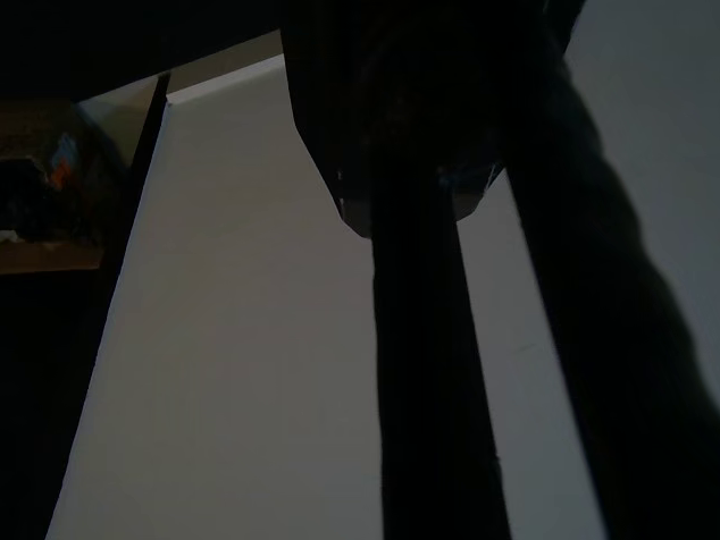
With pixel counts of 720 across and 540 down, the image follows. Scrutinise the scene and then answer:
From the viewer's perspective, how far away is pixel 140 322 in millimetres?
380

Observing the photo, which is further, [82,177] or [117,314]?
[82,177]

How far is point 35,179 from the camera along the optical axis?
596mm

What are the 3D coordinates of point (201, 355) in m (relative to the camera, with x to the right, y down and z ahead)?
(-0.121, 0.066, 0.346)

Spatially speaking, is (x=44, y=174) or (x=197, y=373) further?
(x=44, y=174)

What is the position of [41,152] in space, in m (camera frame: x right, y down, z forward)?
(-0.406, -0.150, 0.577)

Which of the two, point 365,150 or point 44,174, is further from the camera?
point 44,174

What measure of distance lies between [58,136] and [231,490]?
562mm

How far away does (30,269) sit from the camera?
72.7 cm

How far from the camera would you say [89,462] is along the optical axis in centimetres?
31.4

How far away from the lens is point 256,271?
1.251 ft

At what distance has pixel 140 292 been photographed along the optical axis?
402mm

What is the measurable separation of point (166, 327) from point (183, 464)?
0.118 metres

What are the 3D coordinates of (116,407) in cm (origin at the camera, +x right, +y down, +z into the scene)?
(-18.3, 10.4, 33.6)

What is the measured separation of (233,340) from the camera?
34.7 centimetres

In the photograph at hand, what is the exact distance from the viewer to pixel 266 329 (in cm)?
34.5

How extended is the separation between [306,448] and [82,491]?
0.160m

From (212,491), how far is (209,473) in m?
0.012

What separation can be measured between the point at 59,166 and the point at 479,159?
693mm

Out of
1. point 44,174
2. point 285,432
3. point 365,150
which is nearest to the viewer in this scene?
point 365,150

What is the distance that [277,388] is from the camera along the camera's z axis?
314 mm

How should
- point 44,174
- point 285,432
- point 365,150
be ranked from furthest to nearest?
point 44,174, point 285,432, point 365,150

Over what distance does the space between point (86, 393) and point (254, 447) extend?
149 millimetres
